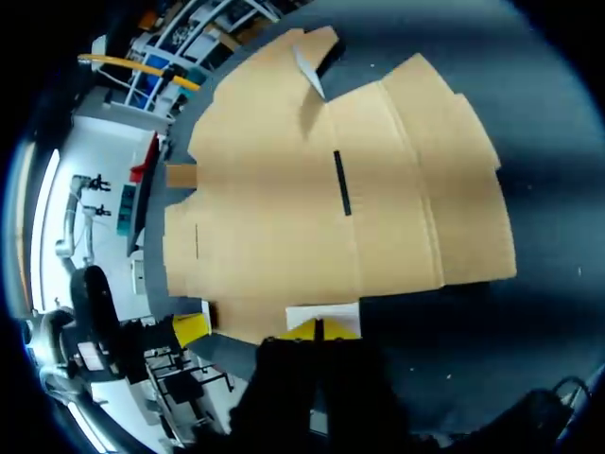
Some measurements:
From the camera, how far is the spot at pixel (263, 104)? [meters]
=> 0.166 meters.
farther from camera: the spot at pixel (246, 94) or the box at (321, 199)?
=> The spot at pixel (246, 94).
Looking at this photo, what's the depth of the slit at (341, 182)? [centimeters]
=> 11.3 centimeters.
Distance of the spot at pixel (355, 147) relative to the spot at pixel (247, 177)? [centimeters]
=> 10.2 centimeters.
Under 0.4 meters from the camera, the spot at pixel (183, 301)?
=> Yes.
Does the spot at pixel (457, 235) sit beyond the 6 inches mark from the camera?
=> No.
